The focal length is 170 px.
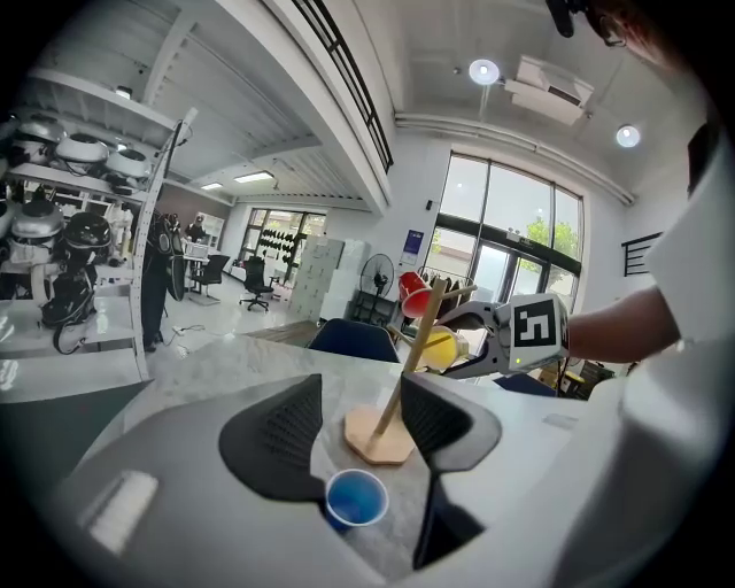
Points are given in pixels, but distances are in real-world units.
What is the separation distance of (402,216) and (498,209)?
2.167m

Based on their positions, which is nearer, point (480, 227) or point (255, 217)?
point (480, 227)

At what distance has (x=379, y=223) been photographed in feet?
11.562

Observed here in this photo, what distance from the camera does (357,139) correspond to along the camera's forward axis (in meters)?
1.778

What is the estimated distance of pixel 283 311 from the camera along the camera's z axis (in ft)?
11.830

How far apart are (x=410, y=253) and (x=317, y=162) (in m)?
2.374

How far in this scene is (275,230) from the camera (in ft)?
15.292

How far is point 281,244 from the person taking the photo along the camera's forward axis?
4593 millimetres

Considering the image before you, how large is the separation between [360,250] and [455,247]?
6.518ft

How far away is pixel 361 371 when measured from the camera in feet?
1.775

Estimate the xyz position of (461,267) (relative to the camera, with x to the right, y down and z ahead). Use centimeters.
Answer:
(204.0, -45.6, 325.0)

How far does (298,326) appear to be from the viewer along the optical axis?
2.995 metres

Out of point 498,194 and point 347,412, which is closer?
point 347,412

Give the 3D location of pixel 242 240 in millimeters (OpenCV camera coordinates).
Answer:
(-3663, -1500, 4625)

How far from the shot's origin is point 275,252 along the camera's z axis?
4649 mm

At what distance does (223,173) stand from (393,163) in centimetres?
403.5

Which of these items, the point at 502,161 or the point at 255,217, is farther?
the point at 255,217

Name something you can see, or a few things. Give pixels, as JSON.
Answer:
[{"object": "blue cup", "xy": [357, 500]}]
